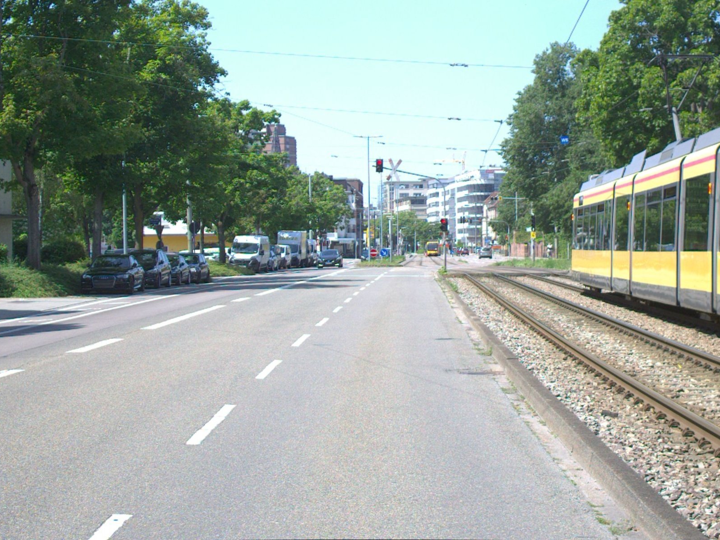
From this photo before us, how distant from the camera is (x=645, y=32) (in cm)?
7453

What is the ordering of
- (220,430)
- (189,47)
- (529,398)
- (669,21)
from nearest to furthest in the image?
(220,430), (529,398), (189,47), (669,21)

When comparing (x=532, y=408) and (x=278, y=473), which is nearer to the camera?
(x=278, y=473)

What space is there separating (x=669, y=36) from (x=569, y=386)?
2465 inches

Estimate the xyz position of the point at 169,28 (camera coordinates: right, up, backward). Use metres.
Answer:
(-8.40, 10.59, -67.99)

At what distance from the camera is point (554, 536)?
8.30 m

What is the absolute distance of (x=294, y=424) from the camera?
13.5 m

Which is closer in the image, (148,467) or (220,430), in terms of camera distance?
(148,467)

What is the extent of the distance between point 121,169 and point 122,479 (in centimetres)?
5475

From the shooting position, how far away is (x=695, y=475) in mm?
10303

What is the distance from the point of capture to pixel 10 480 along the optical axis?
1002 centimetres

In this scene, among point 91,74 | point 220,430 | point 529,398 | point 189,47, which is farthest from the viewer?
point 189,47

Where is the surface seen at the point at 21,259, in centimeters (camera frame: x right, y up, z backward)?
(-1405, 44, -6401)

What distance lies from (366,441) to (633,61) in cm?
6491

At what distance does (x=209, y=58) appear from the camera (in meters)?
67.1

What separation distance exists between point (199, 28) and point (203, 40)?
1.01 metres

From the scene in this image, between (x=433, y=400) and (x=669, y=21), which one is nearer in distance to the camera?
(x=433, y=400)

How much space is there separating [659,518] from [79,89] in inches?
1874

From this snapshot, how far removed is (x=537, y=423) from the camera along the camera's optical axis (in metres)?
13.9

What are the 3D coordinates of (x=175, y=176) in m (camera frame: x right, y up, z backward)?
(-8.97, 4.49, -74.77)

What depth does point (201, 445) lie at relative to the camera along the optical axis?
11.8 metres

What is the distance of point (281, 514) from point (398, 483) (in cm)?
147

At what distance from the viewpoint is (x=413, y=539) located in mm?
8134
